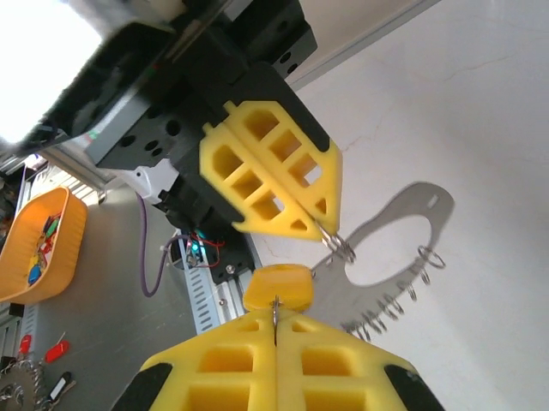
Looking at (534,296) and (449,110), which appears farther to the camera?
(449,110)

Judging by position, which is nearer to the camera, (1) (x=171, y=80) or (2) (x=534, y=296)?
(1) (x=171, y=80)

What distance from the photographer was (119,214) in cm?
70.9

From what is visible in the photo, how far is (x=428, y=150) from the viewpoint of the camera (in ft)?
1.606

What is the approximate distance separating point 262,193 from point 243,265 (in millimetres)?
395

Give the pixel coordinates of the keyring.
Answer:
(401, 214)

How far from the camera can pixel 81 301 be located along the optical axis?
0.627 meters

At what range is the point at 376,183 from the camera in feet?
1.635

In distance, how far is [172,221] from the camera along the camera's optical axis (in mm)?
474

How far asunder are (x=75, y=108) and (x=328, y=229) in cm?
9.2

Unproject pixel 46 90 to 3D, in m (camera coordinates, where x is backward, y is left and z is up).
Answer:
(-0.070, 0.048, 0.024)

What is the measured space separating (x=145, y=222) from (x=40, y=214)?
1.047ft

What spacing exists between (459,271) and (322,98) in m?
0.393

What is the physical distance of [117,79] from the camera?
95 mm

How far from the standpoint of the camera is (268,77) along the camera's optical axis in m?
0.117

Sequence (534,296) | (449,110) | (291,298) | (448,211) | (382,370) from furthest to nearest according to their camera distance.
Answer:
(449,110) → (448,211) → (534,296) → (291,298) → (382,370)

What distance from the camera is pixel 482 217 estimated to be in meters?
0.413

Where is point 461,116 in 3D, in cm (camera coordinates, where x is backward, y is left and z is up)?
(-49.5, -28.0, 13.3)
